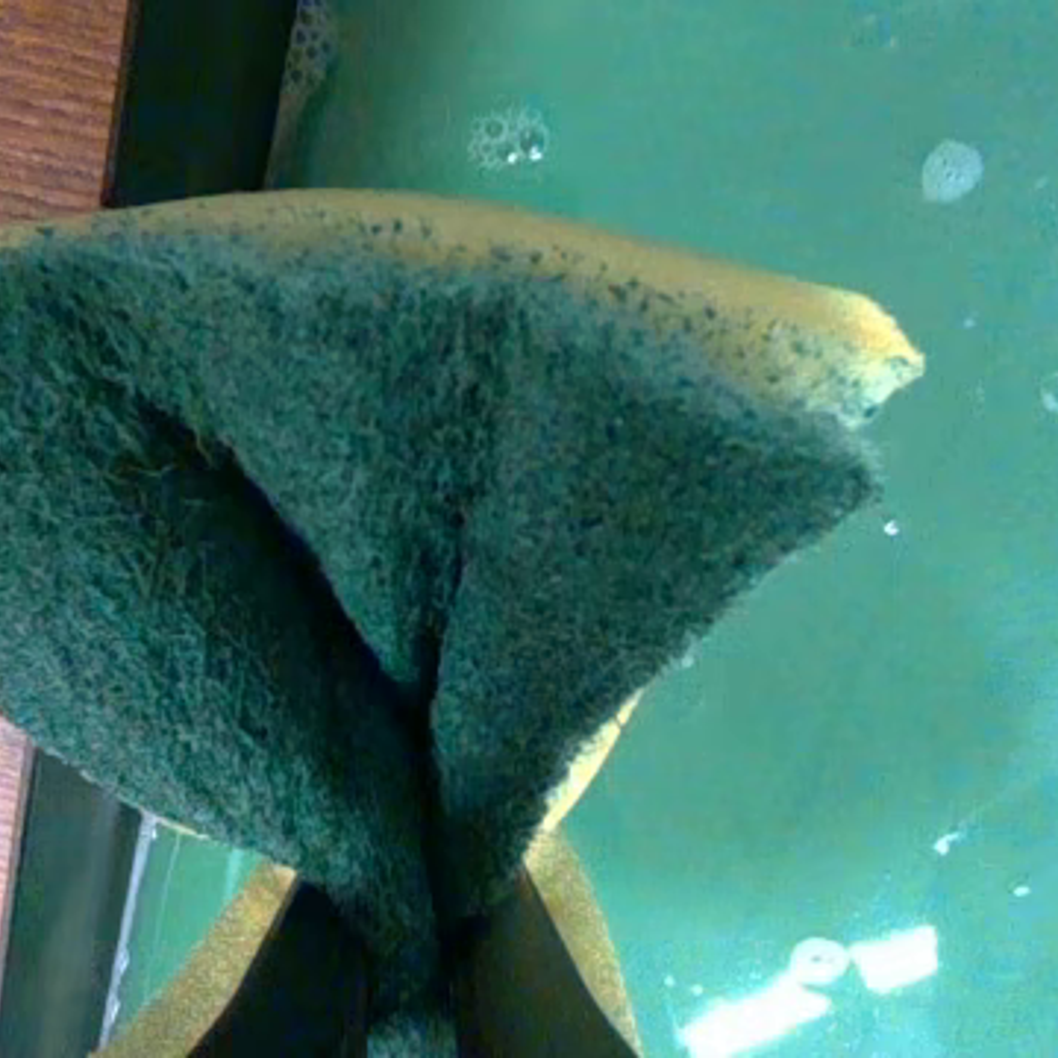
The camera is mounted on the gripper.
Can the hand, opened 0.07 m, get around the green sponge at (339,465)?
yep
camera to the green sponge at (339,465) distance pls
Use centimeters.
6.7 cm
